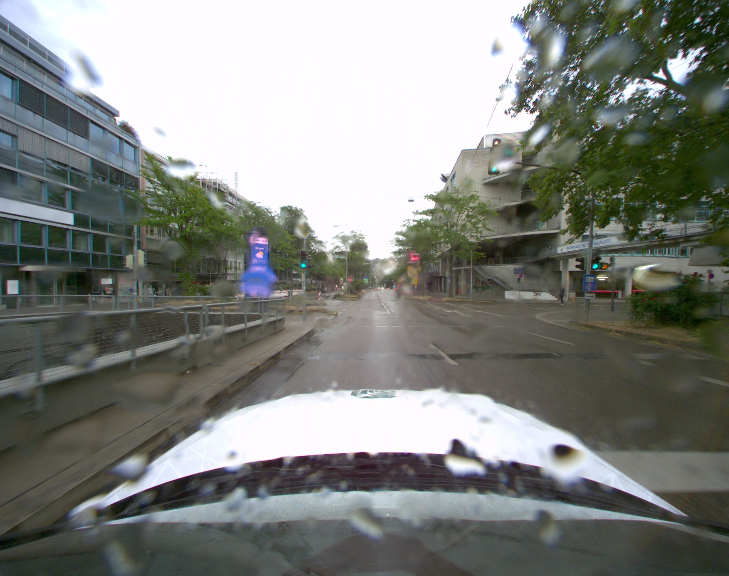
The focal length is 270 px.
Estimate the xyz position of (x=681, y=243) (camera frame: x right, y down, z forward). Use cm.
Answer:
(1931, -264, 1687)

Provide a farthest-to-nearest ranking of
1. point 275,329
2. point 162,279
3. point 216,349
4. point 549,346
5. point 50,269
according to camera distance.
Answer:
point 162,279
point 50,269
point 275,329
point 549,346
point 216,349

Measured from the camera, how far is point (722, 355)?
6.11 metres

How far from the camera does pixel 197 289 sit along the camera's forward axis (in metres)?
30.5

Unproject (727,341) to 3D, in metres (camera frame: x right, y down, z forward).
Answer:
(8.44, 1.27, 6.44)

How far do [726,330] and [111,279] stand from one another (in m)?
36.9

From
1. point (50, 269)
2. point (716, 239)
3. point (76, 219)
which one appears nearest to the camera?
point (716, 239)

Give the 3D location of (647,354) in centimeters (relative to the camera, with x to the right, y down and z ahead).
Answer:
(649, 156, 636)

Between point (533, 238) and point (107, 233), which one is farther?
point (533, 238)

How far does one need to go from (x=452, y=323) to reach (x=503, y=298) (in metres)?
27.4

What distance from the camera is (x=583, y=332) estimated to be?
954cm

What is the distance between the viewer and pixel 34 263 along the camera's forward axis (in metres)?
19.1

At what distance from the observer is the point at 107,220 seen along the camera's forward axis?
24215 mm

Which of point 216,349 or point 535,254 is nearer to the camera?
point 216,349

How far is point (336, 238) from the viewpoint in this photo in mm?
45883

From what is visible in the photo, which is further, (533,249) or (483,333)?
(533,249)

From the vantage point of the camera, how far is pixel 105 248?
1094 inches

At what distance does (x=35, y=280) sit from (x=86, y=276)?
131 inches

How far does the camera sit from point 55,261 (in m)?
20.2

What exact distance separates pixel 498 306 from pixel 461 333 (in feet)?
56.7

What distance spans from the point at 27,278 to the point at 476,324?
29.9m

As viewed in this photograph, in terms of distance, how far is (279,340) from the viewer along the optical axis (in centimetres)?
760

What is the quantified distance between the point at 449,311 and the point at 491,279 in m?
25.1
